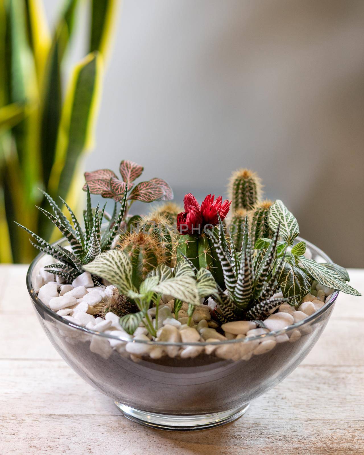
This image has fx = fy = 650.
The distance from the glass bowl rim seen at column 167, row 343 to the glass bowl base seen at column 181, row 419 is 10.8 centimetres.
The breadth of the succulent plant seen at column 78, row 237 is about 9.4 centimetres.
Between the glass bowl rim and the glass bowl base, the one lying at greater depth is the glass bowl base.
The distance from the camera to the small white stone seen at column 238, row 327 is 49.7 centimetres.
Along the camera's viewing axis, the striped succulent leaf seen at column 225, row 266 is 49.4 centimetres out.
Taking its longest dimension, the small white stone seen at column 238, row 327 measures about 2.7 centimetres.
